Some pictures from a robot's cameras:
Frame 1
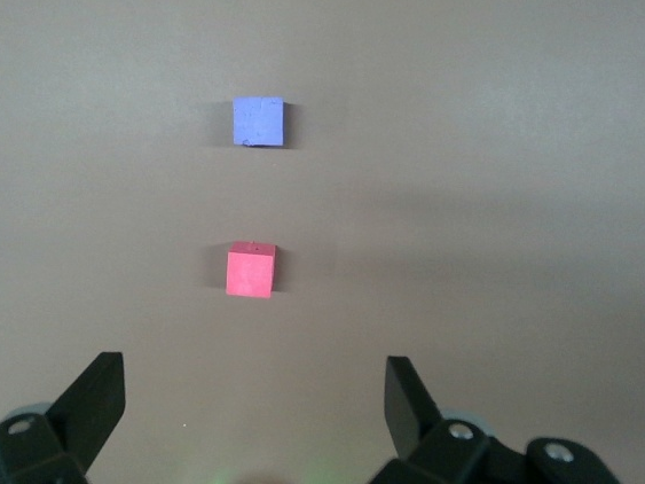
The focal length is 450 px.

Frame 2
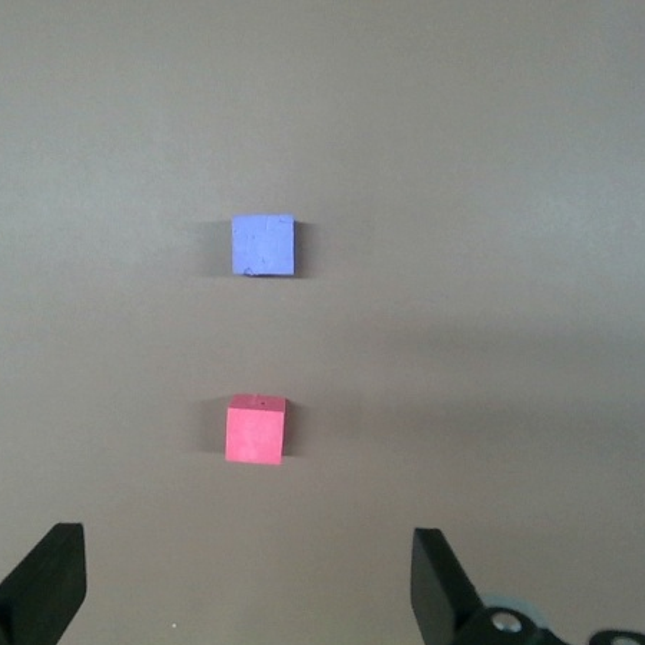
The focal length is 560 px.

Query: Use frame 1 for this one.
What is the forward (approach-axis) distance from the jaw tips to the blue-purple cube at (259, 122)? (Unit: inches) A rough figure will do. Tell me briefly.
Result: 16 inches more.
